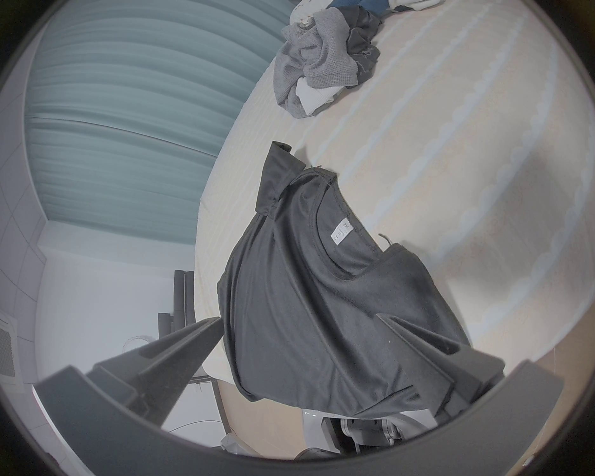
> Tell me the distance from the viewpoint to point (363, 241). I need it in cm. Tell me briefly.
Point (363, 241) is at a depth of 18.6 cm.
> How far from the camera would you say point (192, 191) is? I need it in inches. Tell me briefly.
Point (192, 191) sits 65.4 in from the camera.
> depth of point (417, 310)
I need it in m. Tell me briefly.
Point (417, 310) sits 0.119 m from the camera.
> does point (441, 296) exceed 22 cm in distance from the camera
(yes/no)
no
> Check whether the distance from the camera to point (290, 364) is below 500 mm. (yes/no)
yes
